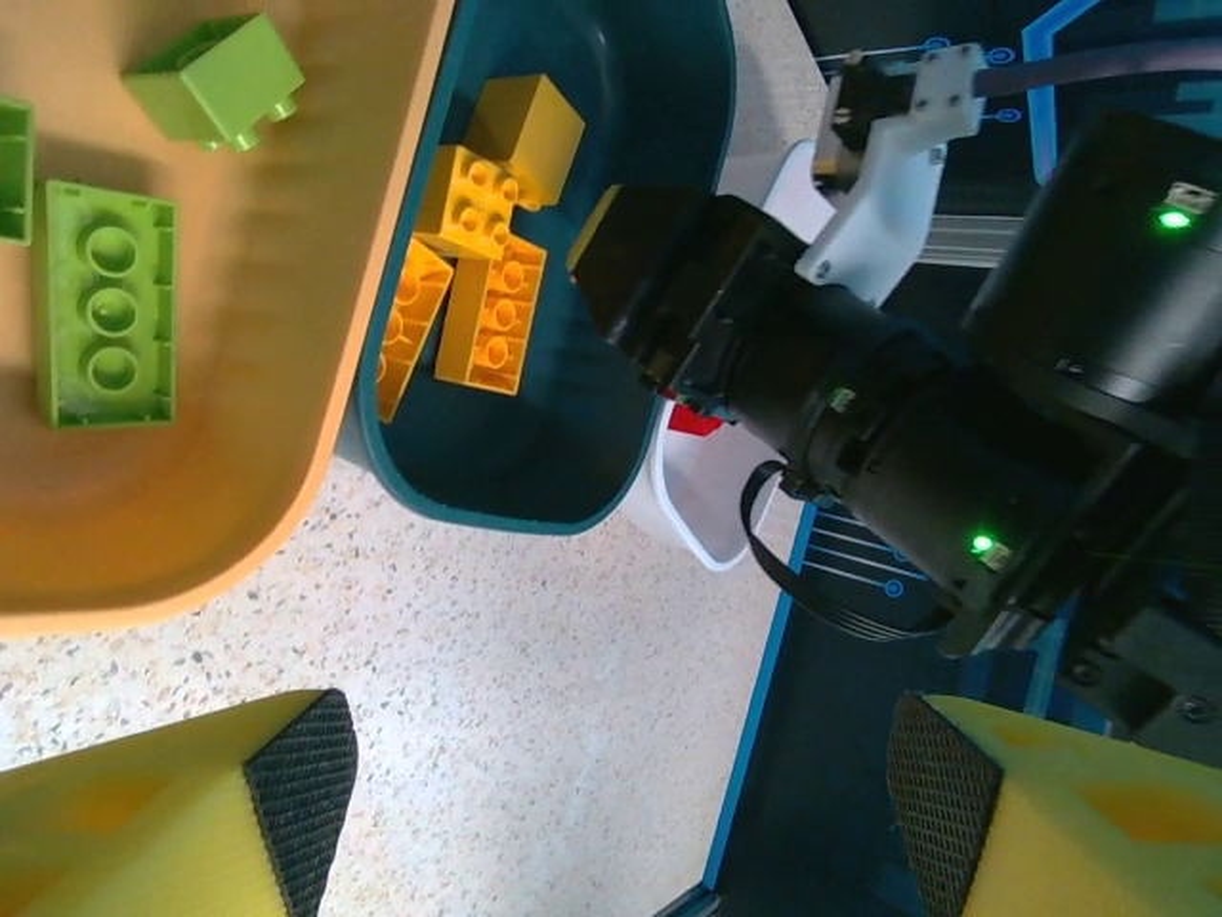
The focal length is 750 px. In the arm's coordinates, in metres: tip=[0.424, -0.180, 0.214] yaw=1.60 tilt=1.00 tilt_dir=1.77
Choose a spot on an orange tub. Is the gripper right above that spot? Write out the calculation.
Orange tub: pixel (289, 383)
Going straight down, the gripper lands at: (14, 455)
Gap right in the image ≈ 0.054 m
Gap up in the image ≈ 0.014 m
Image right, in the arm's axes = (cos(yaw), sin(yaw)) = (cos(1.60), sin(1.60)) = (-0.029, 1.000)
Image up, in the arm's axes = (-sin(yaw), cos(yaw)) = (-1.000, -0.029)
Move = gap right · image right + gap up · image up = 0.054 · (-0.029, 1.000) + 0.014 · (-1.000, -0.029) = (-0.016, 0.054) m
Target = tip + move = (0.424, -0.180) + (-0.016, 0.054) = (0.408, -0.126) m
Distance to move = √((-0.016)² + 0.054²) = 0.056 m
Lined up (within 0.02 m)? 0.056 ≥ 0.02, so no
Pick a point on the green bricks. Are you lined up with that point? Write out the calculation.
Green bricks: pixel (105, 300)
Going straight down, the gripper lands at: (14, 455)
Gap right in the image ≈ 0.026 m
Gap up in the image ≈ 0.038 m
Image right, in the arm's axes = (cos(yaw), sin(yaw)) = (cos(1.60), sin(1.60)) = (-0.029, 1.000)
Image up, in the arm's axes = (-sin(yaw), cos(yaw)) = (-1.000, -0.029)
Move = gap right · image right + gap up · image up = 0.026 · (-0.029, 1.000) + 0.038 · (-1.000, -0.029) = (-0.039, 0.025) m
Target = tip + move = (0.424, -0.180) + (-0.039, 0.025) = (0.385, -0.155) m
Distance to move = √((-0.039)² + 0.025²) = 0.046 m
Lined up (within 0.02 m)? 0.046 ≥ 0.02, so no
